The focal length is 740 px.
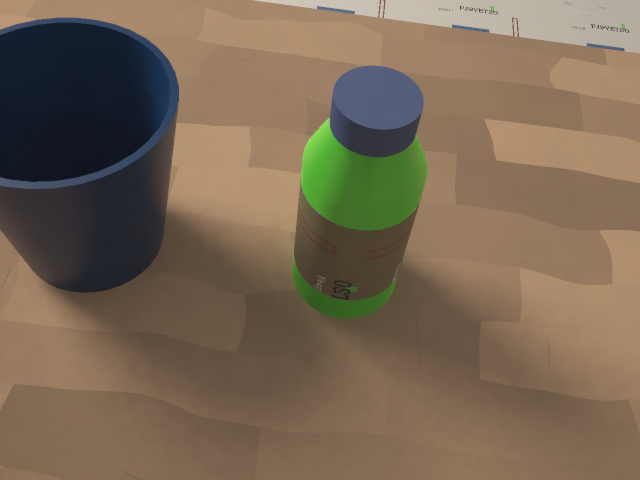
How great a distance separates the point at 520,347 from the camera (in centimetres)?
31.2

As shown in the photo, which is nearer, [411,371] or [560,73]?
[411,371]

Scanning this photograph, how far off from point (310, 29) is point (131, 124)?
0.152 metres

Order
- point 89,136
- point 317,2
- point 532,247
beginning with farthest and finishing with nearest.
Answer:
point 317,2
point 532,247
point 89,136

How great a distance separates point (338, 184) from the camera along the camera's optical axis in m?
0.252

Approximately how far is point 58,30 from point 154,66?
0.041m

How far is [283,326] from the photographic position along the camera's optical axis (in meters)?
0.308

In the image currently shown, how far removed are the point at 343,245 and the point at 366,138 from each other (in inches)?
1.94

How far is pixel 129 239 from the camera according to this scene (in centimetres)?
28.5

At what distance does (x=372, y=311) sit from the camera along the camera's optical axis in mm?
315

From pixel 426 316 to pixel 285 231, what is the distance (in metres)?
0.075

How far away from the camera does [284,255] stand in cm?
33.0

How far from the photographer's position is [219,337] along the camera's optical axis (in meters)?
0.303

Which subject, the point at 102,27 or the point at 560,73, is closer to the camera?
the point at 102,27

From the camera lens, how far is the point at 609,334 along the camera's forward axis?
319 mm

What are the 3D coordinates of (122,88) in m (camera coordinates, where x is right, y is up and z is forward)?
(-0.081, 0.062, 0.301)

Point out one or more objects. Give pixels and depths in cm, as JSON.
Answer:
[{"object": "cup", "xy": [79, 128], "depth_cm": 31.8}]

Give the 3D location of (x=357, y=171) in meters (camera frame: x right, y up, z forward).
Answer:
(0.013, 0.023, 0.247)
